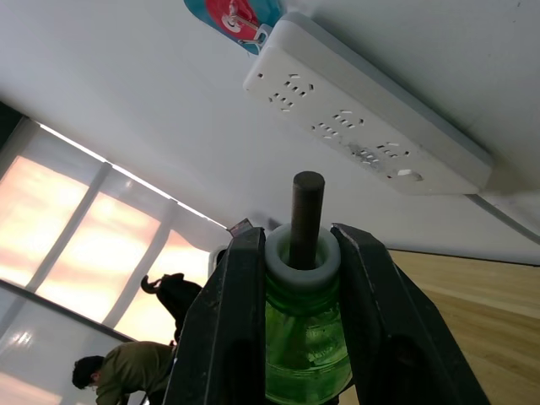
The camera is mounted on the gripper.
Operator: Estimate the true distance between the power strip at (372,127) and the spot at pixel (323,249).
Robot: Somewhere around 5.4 in.
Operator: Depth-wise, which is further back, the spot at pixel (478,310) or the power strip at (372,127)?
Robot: The spot at pixel (478,310) lies farther out.
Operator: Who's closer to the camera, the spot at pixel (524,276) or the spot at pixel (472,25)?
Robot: It looks like the spot at pixel (472,25) is nearer.
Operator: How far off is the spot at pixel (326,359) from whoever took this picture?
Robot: Estimated at 3.5 in.
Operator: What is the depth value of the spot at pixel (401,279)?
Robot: Its depth is about 2.8 in.
